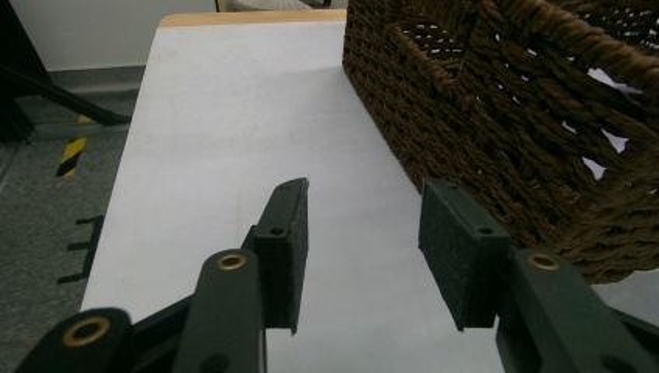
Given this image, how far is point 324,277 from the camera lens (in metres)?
0.17

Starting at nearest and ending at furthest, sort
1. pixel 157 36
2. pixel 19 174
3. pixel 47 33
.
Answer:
pixel 157 36 < pixel 19 174 < pixel 47 33

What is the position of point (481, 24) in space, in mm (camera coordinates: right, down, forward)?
(66, -70, 144)

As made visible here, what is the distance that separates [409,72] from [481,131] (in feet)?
0.24

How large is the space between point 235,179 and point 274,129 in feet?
0.19

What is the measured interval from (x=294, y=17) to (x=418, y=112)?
29.9 cm

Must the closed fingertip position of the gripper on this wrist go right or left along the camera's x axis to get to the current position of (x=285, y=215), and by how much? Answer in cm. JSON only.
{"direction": "left", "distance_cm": 2.1}

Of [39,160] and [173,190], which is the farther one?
[39,160]

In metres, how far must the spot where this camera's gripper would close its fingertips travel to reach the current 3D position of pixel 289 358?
0.08

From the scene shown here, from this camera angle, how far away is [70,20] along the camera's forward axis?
3.724 feet

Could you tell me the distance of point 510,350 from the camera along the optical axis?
67 millimetres

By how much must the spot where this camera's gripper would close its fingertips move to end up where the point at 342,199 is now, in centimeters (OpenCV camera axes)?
(-0.2, 0.2, 10.1)

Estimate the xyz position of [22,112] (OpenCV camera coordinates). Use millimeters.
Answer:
(-969, -232, 1059)

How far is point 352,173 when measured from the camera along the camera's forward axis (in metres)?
0.23

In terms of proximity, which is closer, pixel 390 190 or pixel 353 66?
pixel 390 190

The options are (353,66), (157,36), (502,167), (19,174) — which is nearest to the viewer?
(502,167)

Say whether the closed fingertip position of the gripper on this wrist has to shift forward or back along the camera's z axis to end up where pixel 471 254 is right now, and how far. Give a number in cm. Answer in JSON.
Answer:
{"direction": "back", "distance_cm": 4.0}

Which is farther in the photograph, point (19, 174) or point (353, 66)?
point (19, 174)

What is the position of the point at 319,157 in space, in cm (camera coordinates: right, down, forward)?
(-0.6, -2.0, 23.9)

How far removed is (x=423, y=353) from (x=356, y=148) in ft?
0.47

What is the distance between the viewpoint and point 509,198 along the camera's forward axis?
5.97 inches

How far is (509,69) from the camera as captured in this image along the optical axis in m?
0.14

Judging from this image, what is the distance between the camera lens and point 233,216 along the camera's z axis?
19.9 centimetres

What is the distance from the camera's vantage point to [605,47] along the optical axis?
101 mm

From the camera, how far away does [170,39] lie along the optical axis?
357 millimetres

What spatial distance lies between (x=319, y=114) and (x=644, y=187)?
0.21 m

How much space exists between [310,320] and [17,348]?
0.80m
